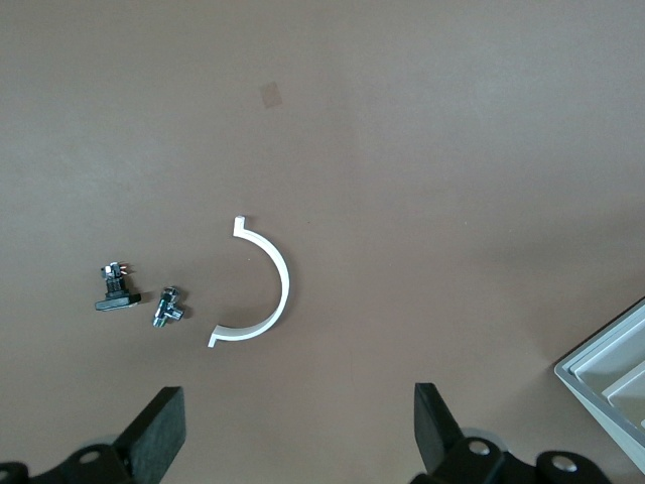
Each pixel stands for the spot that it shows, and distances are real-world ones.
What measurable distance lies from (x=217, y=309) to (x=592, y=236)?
0.540 metres

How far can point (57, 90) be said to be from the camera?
0.516 meters

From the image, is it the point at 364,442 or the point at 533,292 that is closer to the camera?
the point at 533,292

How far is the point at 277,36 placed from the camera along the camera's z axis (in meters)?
0.497

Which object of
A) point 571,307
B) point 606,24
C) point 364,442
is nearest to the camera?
point 606,24

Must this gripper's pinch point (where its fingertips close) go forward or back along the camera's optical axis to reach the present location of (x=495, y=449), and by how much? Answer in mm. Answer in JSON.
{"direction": "back", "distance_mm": 60}

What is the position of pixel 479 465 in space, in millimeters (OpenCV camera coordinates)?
(38, 55, 97)

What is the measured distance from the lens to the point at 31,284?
571mm

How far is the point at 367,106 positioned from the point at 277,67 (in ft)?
0.416

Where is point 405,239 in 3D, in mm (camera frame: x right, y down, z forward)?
(111, -10, 544)

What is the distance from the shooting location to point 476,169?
1.717 feet

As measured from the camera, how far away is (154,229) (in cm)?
55.0

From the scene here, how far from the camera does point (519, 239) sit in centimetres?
54.0

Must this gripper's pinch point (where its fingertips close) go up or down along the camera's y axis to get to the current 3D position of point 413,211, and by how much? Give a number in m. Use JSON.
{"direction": "up", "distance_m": 0.110}

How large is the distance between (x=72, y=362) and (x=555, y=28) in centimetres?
82.2

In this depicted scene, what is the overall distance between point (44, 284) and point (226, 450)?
1.225 ft

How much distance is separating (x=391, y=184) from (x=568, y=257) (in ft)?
0.891

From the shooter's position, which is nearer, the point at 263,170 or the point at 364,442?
the point at 263,170

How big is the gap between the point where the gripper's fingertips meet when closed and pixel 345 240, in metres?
0.390

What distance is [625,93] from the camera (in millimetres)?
500

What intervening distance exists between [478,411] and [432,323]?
164 millimetres

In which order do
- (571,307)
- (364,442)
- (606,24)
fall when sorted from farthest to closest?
(364,442), (571,307), (606,24)

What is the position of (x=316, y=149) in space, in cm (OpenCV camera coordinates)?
(-1.2, -12.9, 52.3)

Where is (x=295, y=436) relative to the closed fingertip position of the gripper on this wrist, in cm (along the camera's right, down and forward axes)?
(-3.6, 23.5, 44.5)

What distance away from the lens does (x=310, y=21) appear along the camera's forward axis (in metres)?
0.492

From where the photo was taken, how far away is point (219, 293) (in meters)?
0.566
